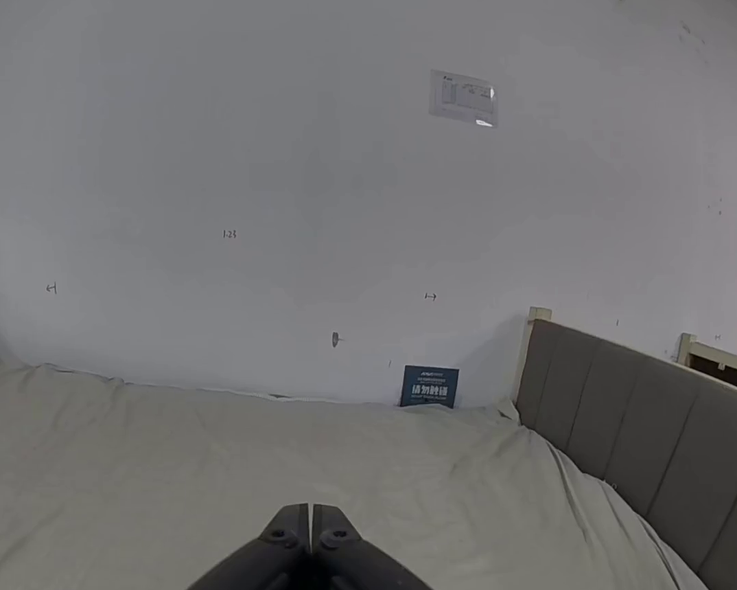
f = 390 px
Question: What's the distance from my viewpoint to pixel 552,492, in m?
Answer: Estimated at 0.648m.

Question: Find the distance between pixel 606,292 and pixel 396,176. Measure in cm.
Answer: Approximately 83.5cm.

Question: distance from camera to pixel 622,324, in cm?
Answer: Roughly 126.0cm.

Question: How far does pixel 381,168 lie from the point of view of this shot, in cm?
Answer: I'd say 112.5cm.

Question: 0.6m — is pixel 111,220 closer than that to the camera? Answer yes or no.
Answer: No.

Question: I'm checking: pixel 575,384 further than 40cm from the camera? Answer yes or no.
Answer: Yes.

